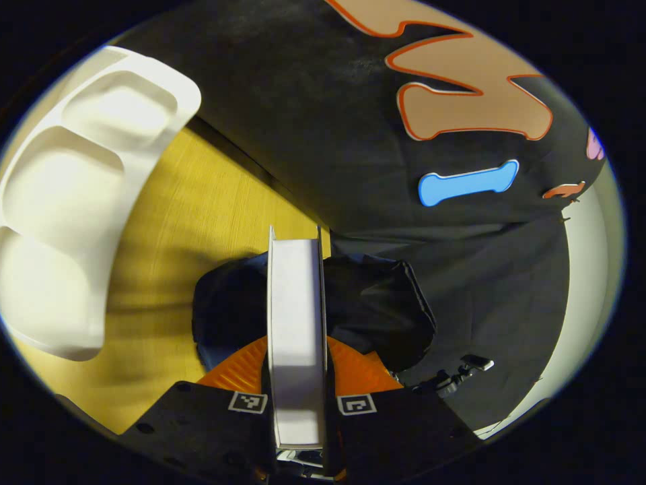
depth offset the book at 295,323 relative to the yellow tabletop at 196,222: -181mm
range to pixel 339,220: 686mm
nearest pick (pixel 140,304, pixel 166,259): pixel 140,304
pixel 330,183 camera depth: 474mm
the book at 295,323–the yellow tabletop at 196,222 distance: 272mm
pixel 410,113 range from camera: 245mm
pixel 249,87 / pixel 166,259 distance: 289mm
